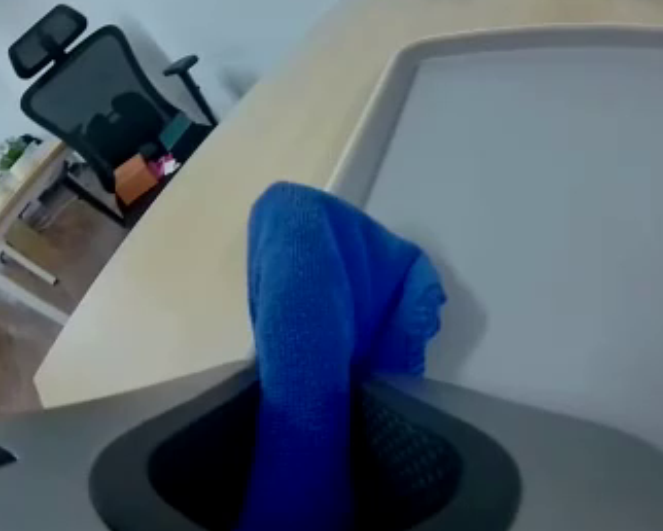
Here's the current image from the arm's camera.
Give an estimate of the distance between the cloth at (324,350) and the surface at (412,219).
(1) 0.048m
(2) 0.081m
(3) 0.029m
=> 2
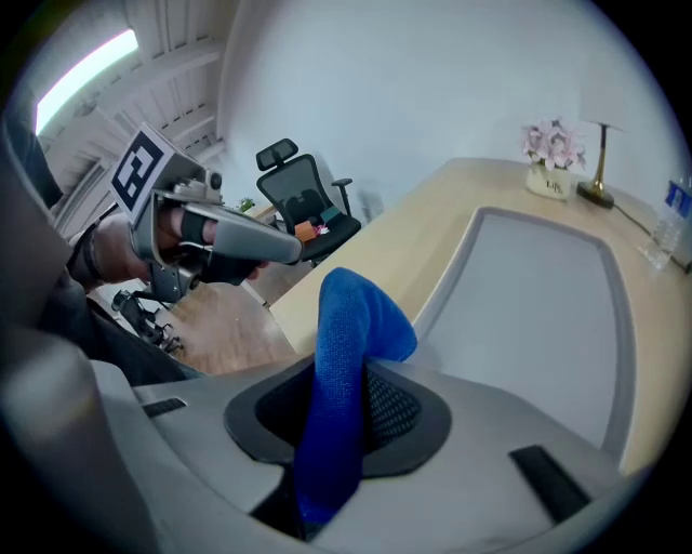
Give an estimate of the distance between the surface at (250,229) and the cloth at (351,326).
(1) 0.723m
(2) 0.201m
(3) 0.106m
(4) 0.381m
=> 3
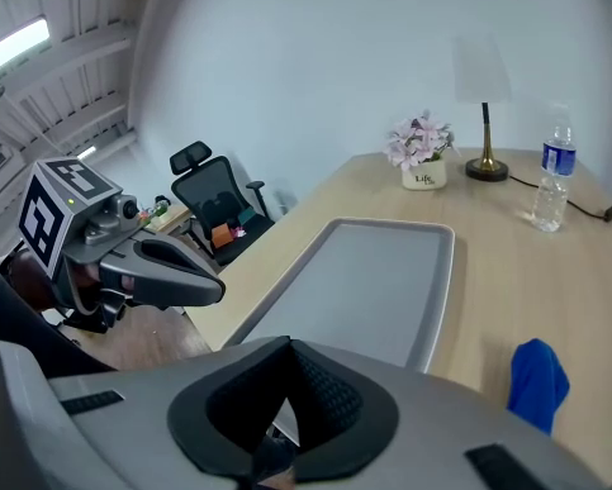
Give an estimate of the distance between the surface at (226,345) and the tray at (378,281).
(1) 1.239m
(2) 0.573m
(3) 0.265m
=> 3
